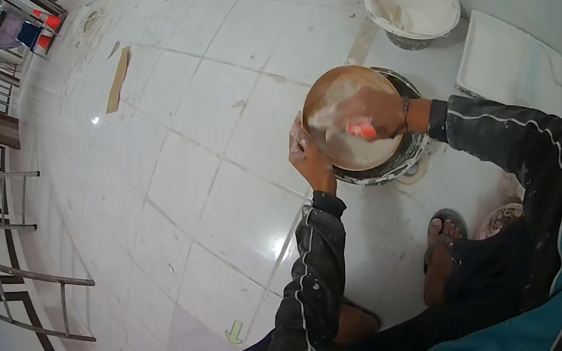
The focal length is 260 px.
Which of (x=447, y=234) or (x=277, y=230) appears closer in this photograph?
(x=447, y=234)

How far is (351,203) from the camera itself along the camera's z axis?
0.65 metres

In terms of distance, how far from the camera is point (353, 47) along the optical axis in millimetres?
670

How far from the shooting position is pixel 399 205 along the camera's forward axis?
607mm

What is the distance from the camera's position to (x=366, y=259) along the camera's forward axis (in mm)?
628

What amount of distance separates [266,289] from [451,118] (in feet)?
2.19

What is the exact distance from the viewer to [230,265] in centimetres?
76.2

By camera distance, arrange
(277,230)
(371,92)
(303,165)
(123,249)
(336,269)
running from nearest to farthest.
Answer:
1. (371,92)
2. (336,269)
3. (303,165)
4. (277,230)
5. (123,249)

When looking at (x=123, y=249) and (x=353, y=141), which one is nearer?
(x=353, y=141)

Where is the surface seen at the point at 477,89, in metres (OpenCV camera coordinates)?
(0.513, -0.221, 0.500)

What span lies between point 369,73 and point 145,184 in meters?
0.89

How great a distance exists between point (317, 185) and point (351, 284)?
36.5 centimetres

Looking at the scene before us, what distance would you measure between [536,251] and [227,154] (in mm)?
786

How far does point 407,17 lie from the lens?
0.58 m

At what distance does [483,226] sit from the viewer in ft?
1.61

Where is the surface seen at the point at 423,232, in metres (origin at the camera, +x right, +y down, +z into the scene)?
(0.355, 0.153, 0.570)

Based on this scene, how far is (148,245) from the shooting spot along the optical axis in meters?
0.89

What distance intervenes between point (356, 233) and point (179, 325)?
2.536 feet

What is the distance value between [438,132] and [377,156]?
178mm

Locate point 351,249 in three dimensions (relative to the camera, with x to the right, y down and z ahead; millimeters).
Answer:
(180, 201, 646)

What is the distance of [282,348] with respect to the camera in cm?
30.9

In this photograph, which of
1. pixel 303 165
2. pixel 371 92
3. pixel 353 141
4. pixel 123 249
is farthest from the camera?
pixel 123 249

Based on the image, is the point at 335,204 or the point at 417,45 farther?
the point at 417,45
